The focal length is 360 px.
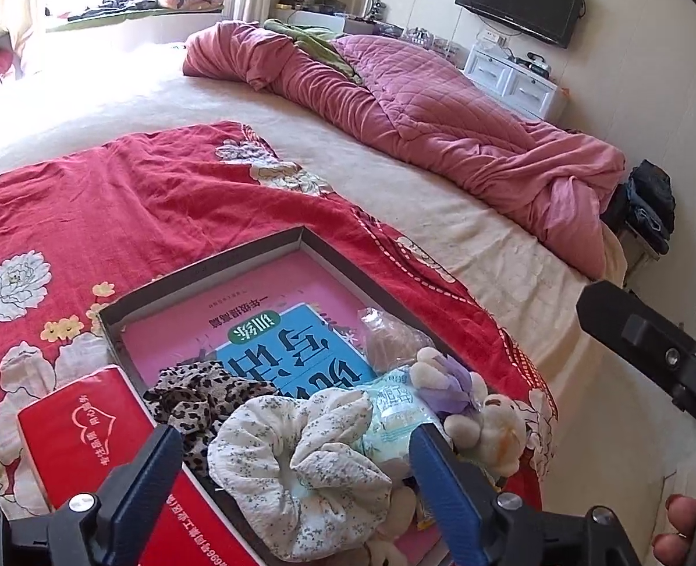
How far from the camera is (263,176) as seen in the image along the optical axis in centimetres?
49.8

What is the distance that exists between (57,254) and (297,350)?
0.29 m

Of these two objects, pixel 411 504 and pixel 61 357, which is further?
pixel 61 357

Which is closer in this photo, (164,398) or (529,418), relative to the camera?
(164,398)

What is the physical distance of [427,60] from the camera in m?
0.90

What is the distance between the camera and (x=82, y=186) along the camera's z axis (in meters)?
0.39

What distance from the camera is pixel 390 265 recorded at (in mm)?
407

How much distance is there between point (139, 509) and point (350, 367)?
0.24 metres

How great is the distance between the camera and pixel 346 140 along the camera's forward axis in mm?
710

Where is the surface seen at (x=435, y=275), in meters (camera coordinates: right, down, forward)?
(0.101, -0.011, 0.406)

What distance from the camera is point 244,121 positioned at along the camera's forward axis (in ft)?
2.18

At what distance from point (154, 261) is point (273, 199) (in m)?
0.16

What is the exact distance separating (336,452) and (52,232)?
40.9 cm

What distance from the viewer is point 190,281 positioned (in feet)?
0.97

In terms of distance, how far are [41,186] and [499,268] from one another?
0.69 meters

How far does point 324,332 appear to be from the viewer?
315 millimetres

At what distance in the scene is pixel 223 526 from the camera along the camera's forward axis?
0.400 ft

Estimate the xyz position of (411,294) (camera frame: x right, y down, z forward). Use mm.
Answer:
(68, 11, 380)

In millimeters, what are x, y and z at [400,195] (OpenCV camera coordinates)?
(86, -142, 567)

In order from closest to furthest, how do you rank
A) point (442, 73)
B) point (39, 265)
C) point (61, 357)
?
point (61, 357) → point (39, 265) → point (442, 73)

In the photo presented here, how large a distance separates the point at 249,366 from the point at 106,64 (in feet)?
5.07

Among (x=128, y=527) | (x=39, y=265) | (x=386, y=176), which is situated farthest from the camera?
(x=386, y=176)

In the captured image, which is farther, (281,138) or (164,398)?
(281,138)
